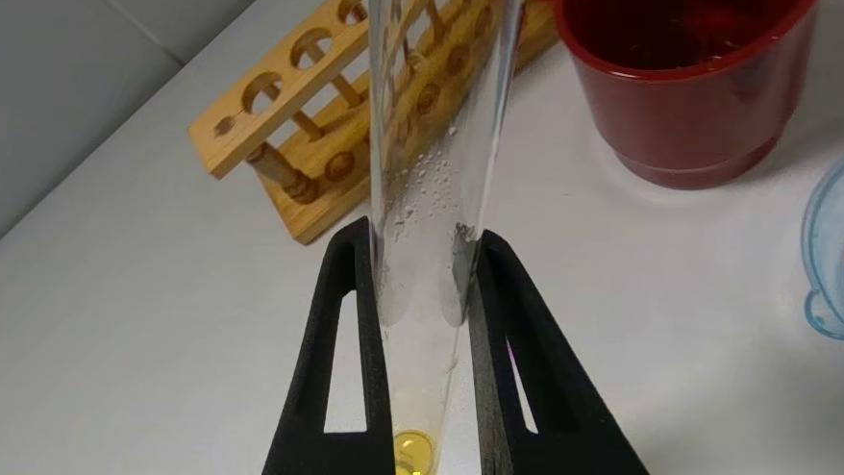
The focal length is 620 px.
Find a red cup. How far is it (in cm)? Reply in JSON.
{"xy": [685, 20], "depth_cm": 26.0}
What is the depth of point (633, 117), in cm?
22.0
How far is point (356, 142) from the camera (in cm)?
34.7
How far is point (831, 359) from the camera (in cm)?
22.0
